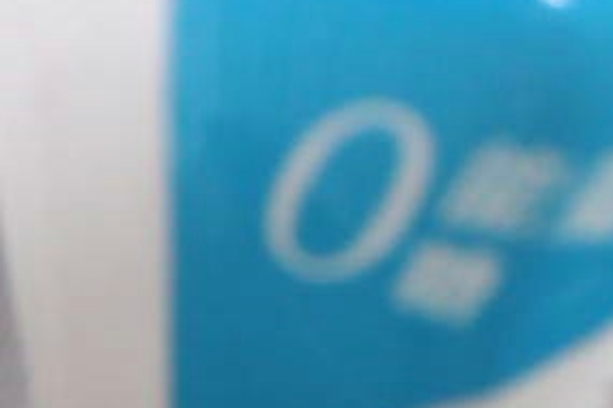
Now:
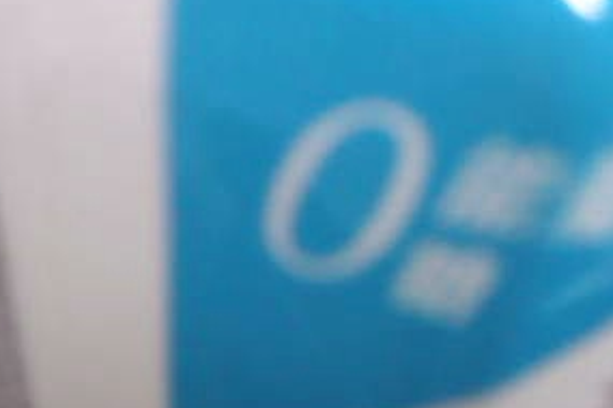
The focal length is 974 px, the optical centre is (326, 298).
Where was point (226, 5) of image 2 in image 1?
moved
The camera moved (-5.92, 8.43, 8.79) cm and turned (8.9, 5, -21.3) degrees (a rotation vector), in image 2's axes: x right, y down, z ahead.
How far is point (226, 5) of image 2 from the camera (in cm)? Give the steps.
Same point in image 1: it moved, so can't triangulate
Estimated depth ≈ 6.5 cm
